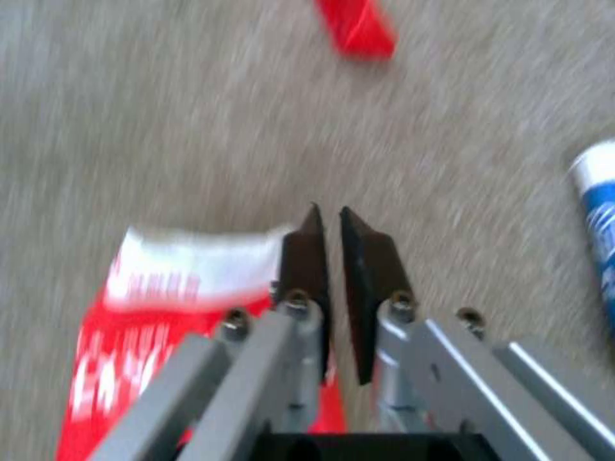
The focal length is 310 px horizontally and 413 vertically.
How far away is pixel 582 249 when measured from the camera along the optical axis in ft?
0.766

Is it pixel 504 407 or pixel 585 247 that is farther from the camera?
pixel 585 247

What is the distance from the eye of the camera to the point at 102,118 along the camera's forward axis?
235 mm

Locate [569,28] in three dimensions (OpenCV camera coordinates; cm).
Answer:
(23.6, -13.7, 27.6)

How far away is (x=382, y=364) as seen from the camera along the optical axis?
0.097 meters

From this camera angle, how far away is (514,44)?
10.58 inches

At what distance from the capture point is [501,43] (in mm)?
268

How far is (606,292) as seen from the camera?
21.7 centimetres

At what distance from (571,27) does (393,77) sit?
174 millimetres

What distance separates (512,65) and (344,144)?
0.160 meters

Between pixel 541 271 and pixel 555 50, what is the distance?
15.5cm

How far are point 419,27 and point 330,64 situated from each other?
3.34 inches

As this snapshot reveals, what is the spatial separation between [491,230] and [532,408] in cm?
19.8

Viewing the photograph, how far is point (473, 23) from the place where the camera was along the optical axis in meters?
0.271

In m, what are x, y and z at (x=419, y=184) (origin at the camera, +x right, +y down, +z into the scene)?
(0.085, -0.027, 0.237)

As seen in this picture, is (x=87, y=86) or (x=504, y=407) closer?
(x=504, y=407)

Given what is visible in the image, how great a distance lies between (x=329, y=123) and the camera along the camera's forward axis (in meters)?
0.243

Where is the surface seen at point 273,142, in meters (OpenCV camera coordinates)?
(-0.027, -0.051, 0.238)

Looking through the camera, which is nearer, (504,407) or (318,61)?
(504,407)

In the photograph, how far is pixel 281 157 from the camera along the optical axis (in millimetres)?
235

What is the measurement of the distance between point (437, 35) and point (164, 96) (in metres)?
0.231
